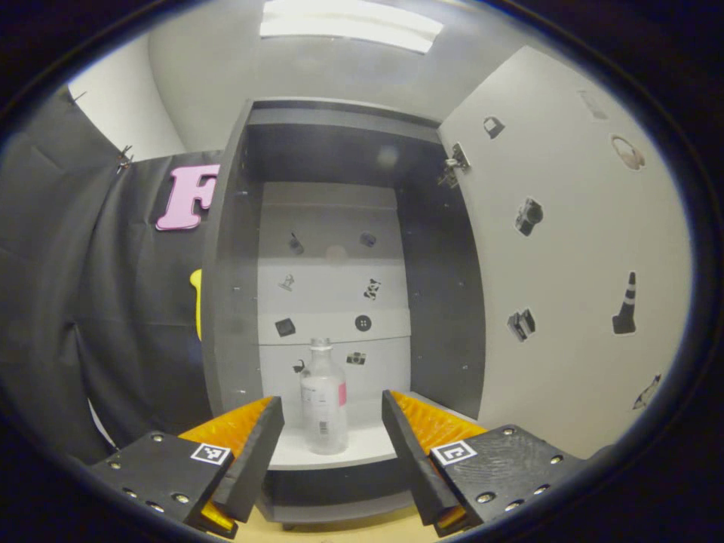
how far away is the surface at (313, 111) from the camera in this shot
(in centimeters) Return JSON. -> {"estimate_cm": 38.3}
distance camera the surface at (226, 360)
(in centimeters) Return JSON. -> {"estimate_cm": 25.3}
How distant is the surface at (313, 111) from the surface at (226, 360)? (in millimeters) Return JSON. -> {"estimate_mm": 523}
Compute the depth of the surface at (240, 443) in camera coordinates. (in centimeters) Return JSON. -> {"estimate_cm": 7.6}
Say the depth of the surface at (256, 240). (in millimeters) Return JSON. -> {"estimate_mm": 535}
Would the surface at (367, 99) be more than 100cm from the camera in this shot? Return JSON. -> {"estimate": true}
